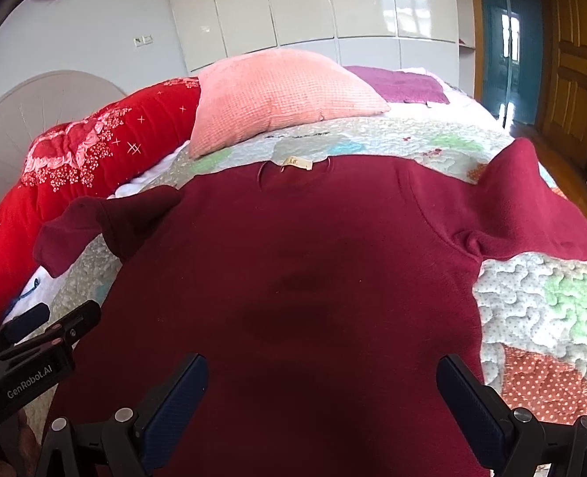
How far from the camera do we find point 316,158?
396 mm

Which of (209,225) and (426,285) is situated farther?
(209,225)

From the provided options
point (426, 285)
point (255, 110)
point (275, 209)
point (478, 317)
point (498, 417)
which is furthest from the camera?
point (255, 110)

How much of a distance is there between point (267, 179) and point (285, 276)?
0.617ft

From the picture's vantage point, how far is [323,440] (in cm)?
11.8

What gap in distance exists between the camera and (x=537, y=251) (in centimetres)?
14.8

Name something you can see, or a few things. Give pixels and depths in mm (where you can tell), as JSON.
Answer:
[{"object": "patchwork quilt", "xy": [559, 301]}, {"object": "pink pillow", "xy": [272, 94], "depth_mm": 484}]

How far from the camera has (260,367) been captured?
6.33 inches

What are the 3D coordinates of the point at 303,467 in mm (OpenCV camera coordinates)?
(2, 120, 107)

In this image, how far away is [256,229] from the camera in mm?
280

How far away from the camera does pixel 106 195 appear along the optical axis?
1.661 feet

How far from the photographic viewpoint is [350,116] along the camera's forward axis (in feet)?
1.737

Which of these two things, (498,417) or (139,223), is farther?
(139,223)

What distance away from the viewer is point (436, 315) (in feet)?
0.530

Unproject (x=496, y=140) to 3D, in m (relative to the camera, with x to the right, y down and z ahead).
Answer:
(0.363, -0.200, 0.376)

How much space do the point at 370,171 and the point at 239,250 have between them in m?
0.186

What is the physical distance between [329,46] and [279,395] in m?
2.080

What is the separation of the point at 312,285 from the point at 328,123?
42.2 cm
